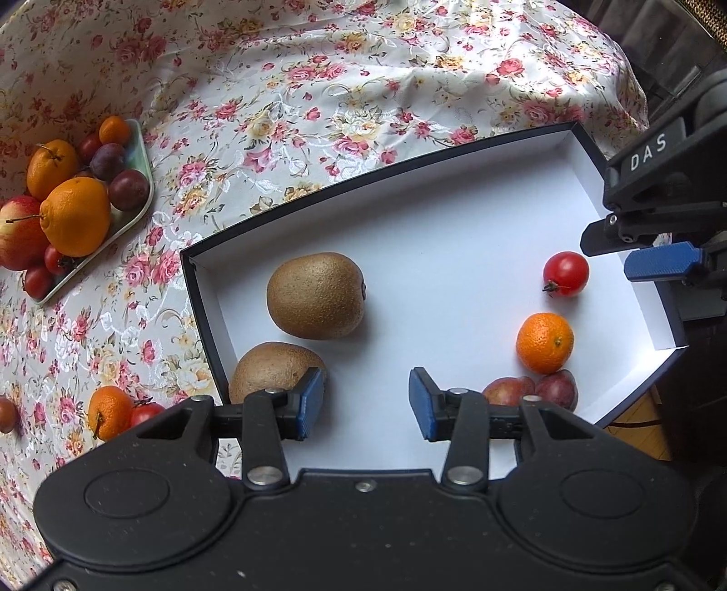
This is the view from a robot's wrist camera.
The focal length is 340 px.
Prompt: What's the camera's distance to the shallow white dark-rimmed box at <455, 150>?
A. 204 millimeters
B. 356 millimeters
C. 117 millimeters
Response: A

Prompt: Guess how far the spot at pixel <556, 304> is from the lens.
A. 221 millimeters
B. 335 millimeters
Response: A

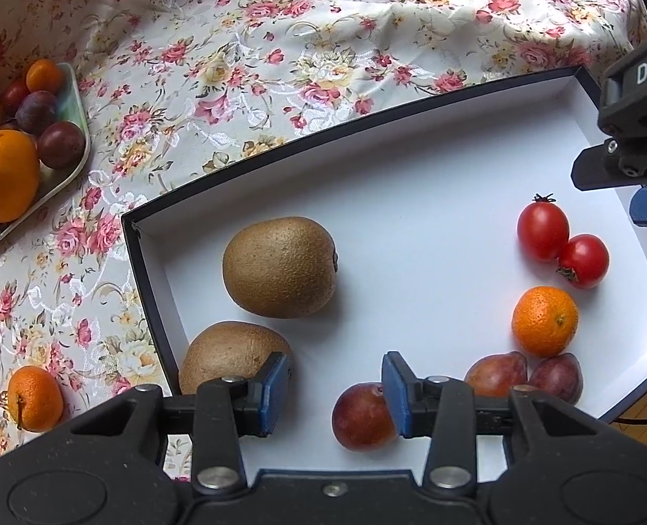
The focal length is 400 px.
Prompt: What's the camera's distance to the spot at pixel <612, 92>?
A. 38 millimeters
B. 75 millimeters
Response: B

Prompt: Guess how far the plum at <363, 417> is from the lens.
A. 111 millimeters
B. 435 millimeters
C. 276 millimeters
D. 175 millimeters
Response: D

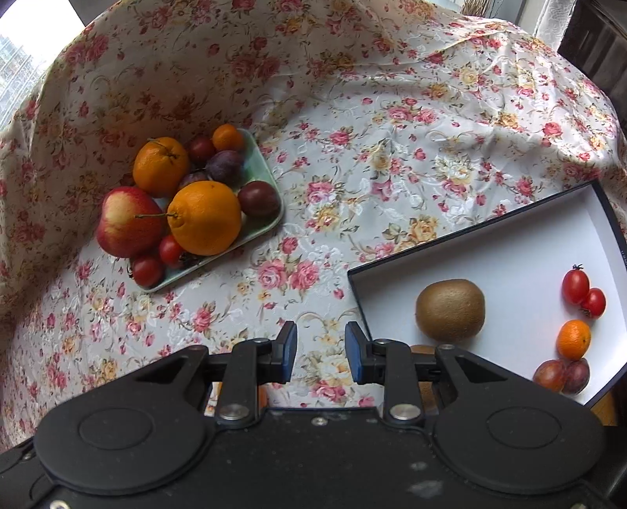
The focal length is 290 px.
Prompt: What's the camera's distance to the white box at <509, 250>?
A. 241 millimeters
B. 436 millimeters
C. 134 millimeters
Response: A

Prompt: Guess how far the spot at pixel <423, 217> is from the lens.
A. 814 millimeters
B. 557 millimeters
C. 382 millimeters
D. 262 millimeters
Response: D

